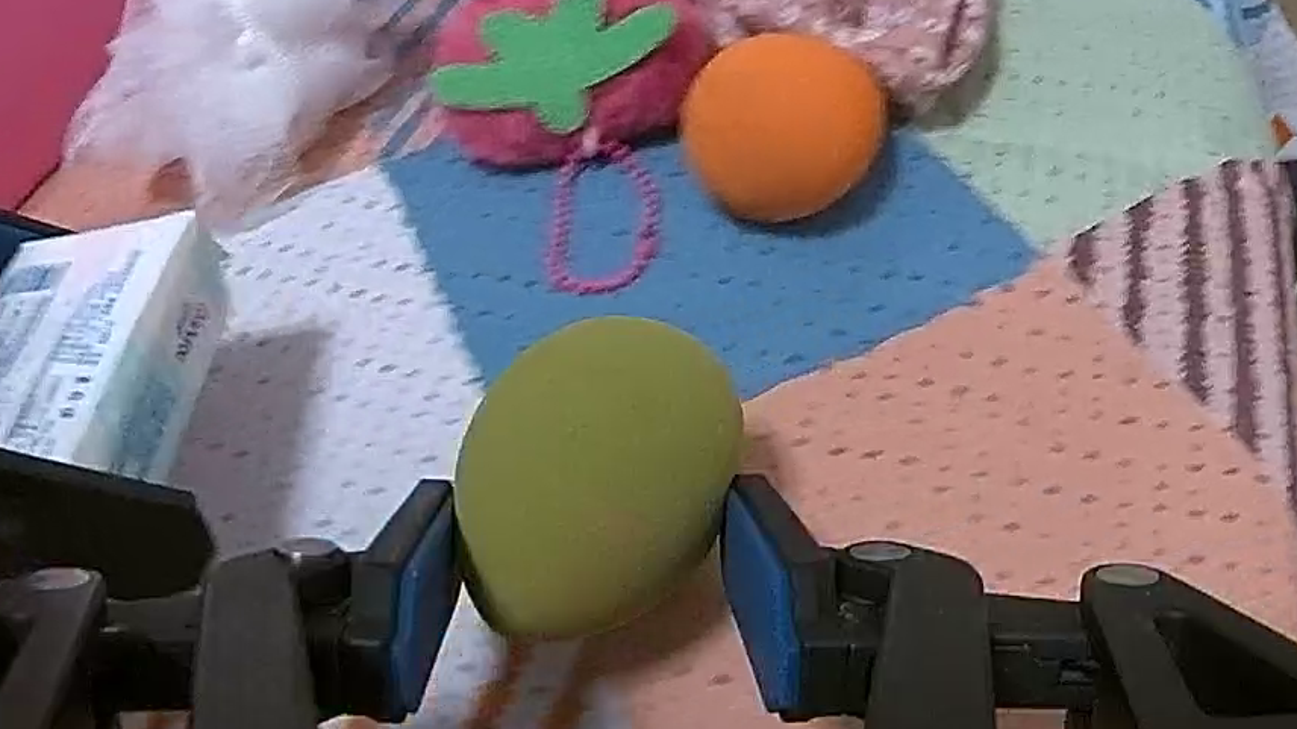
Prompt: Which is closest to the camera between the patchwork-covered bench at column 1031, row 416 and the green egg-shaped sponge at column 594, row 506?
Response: the green egg-shaped sponge

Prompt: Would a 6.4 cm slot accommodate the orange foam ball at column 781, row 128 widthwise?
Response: Yes

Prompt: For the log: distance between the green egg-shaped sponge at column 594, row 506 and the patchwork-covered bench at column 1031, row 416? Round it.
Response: It's about 10 cm.

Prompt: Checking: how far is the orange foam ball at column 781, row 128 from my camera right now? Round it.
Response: Approximately 23 cm.

